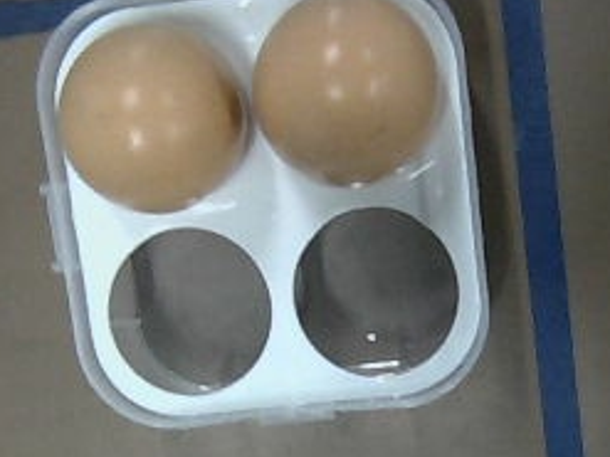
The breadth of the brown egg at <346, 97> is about 1.6 inches.
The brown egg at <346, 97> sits 9.3 inches from the camera.
